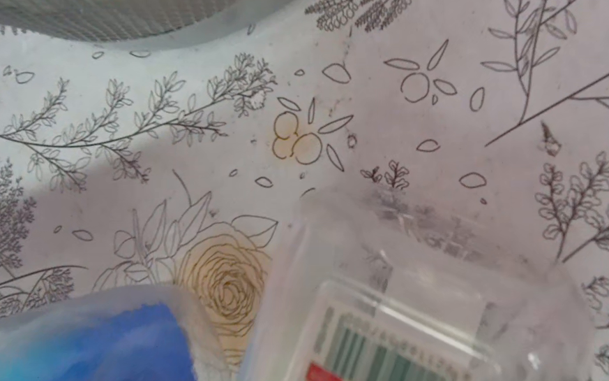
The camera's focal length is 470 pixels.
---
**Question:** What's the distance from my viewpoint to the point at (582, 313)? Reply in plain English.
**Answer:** From the lens, the point at (582, 313) is about 0.112 m away.

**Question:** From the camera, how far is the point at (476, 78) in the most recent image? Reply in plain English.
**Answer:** The distance between the camera and the point at (476, 78) in the most recent image comes out to 0.122 m.

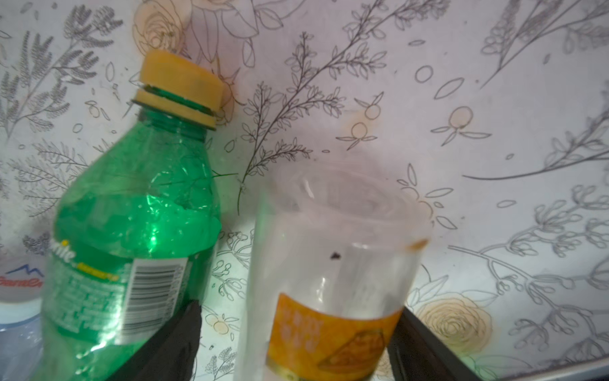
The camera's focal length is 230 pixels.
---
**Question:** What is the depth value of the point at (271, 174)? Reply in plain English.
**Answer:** From the look of it, the point at (271, 174) is 0.115 m from the camera.

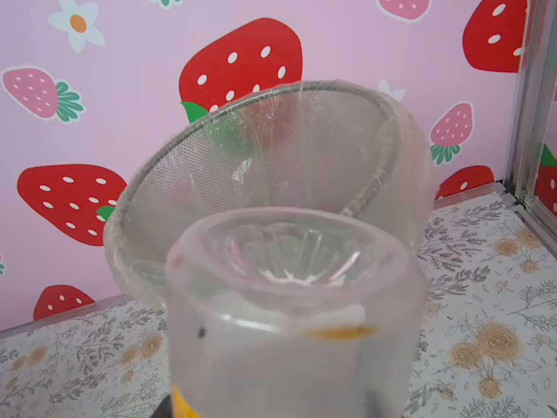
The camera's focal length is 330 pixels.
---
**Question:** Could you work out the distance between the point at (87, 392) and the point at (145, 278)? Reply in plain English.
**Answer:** The point at (145, 278) lies at a distance from the point at (87, 392) of about 0.439 m.

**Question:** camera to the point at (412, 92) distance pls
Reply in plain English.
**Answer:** Looking through the camera, the point at (412, 92) is about 0.493 m away.

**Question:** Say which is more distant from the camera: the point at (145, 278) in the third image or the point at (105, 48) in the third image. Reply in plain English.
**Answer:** Between the point at (145, 278) in the third image and the point at (105, 48) in the third image, the more distant from the lens is the point at (105, 48) in the third image.

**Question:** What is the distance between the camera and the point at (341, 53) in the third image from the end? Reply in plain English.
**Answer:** Looking through the camera, the point at (341, 53) in the third image from the end is about 0.139 m away.

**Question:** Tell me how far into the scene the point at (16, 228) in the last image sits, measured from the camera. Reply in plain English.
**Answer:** The photo places the point at (16, 228) in the last image at a depth of 0.587 m.

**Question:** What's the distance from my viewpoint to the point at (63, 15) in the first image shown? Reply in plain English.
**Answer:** The point at (63, 15) in the first image shown lies at roughly 0.125 m from the camera.

